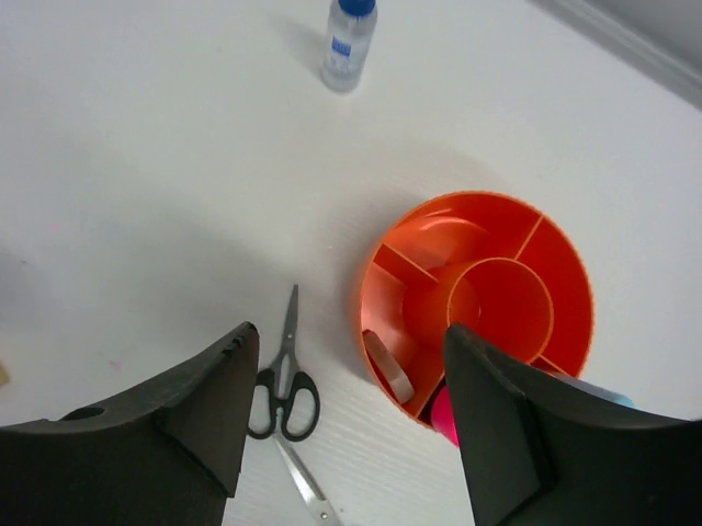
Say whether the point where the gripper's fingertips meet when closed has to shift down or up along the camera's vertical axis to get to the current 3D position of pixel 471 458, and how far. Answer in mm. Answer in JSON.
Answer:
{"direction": "down", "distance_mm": 28}

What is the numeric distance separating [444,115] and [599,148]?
0.145 m

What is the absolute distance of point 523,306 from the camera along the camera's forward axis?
25.4 centimetres

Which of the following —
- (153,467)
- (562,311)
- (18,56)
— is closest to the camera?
(153,467)

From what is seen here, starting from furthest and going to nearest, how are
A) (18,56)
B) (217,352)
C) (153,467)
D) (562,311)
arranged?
1. (18,56)
2. (562,311)
3. (217,352)
4. (153,467)

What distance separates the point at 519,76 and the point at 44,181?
0.390m

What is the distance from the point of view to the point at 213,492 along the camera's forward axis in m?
0.100

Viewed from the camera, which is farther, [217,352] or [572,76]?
[572,76]

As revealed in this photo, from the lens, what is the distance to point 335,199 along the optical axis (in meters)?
0.343

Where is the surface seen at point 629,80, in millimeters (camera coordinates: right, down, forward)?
(250, -170, 391)

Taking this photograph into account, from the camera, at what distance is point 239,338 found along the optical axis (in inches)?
4.98

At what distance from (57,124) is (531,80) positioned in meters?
0.385

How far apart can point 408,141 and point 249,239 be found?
0.496ft

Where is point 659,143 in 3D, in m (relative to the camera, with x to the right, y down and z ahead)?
(0.278, -0.113, 0.391)

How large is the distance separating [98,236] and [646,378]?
1.518 feet

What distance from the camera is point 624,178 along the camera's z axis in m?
0.383

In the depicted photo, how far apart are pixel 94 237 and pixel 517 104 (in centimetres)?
35.7

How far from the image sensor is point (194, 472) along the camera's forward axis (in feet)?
0.293

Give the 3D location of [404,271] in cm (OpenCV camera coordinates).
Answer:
(3.1, 0.3, 28.2)

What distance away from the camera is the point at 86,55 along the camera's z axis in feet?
1.059

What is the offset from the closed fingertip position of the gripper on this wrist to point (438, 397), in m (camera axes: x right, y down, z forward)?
(0.047, 0.050, 0.091)

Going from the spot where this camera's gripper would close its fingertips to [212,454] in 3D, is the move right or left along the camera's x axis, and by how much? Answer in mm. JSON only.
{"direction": "left", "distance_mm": 31}

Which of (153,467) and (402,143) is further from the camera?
(402,143)

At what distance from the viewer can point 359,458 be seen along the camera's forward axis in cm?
33.1

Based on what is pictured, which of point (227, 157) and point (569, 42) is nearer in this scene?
point (227, 157)

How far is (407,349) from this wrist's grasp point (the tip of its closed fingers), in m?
0.175

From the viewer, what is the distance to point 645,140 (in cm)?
38.9
